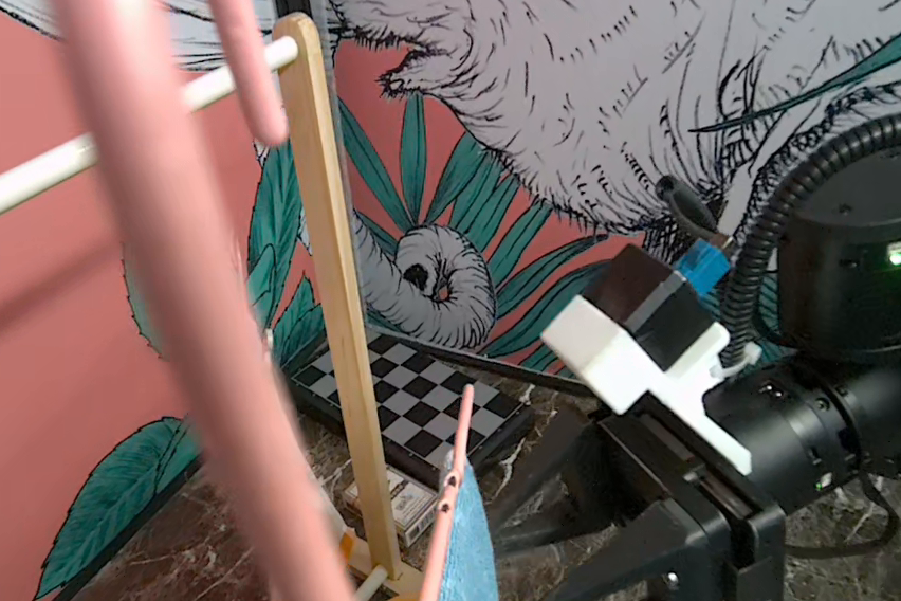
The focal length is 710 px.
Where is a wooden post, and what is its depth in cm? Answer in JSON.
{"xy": [306, 89], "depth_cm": 41.6}
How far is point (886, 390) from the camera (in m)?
0.284
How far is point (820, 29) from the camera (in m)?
0.575
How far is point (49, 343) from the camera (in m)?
0.693
